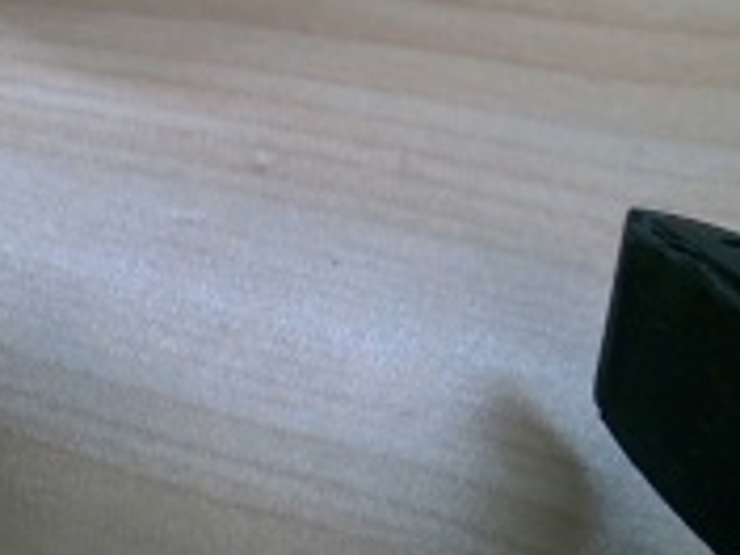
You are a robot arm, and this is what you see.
**Question:** I want to know how far point (321, 2) is from the camera. Use inches. Reply in plain English.
**Answer:** That's 5.5 in.

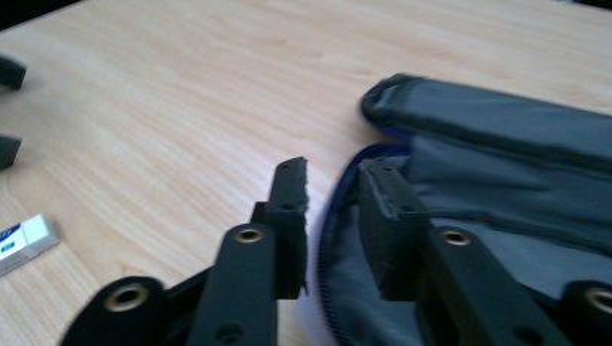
**Question:** I want to know how far point (603, 173) is from the camera. Use inches. Reply in plain English.
**Answer:** That's 6.7 in.

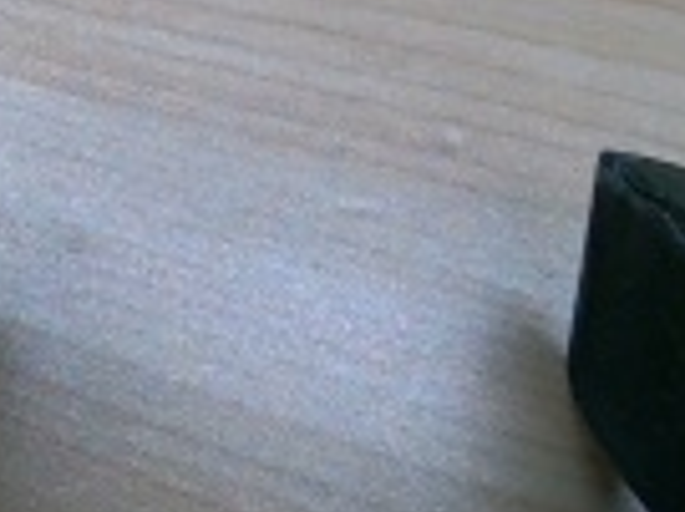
**Question:** I want to know how far point (565, 17) is from the camera. Use inches. Reply in plain English.
**Answer:** That's 5.2 in.

